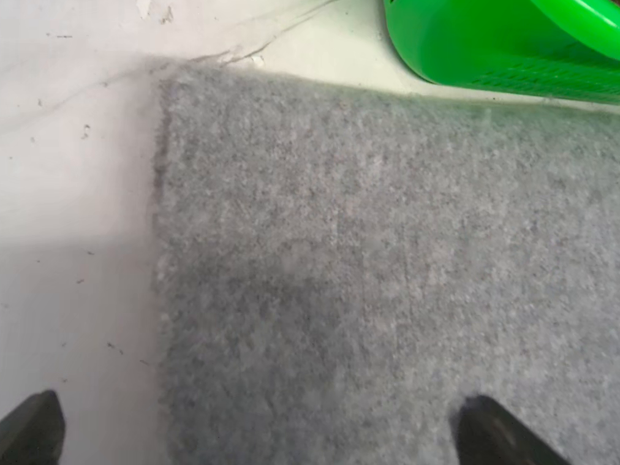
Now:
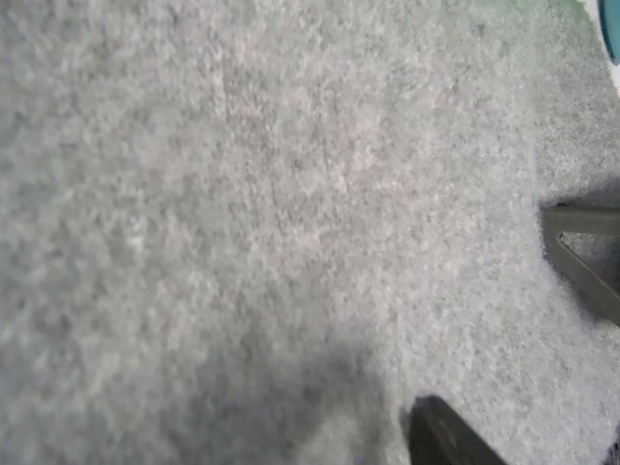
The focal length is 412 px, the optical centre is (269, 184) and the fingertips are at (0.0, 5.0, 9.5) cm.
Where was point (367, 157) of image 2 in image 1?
[441, 276]
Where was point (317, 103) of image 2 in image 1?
[400, 238]
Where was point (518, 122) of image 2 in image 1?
out of view
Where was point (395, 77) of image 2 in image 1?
[469, 221]
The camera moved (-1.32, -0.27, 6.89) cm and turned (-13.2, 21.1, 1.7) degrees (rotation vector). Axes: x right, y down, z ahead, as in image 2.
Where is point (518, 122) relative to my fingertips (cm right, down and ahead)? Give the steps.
Match in image 1: out of view, so can't triangulate
Depth ≈ 18.6 cm
Right of the camera ≈ 11.3 cm
Down from the camera ≈ -2.6 cm
From the fingertips = (right, down, depth) - fingertips = (11.3, -2.6, 18.6) - (0.0, 5.0, 9.5) = (11.3, -7.6, 9.1) cm
Between the fingers? no
